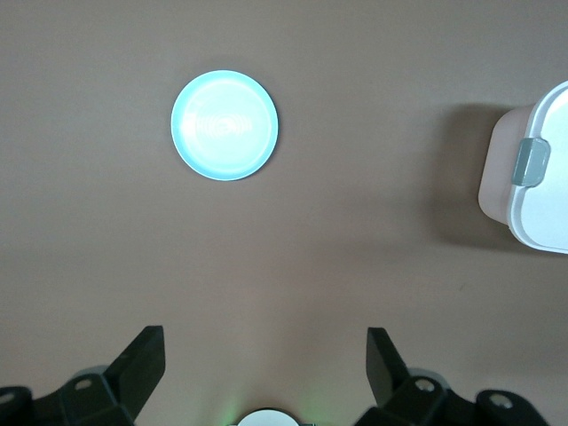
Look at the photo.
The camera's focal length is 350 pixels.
**Need the closer of pixel [385, 299] and pixel [520, 184] to the camera.**
pixel [520, 184]

**Quick check: how far is pixel [385, 299] from pixel [469, 26]?**
50.5 cm

**Along the viewing direction, how far away is pixel [122, 17]?**
57.4 cm

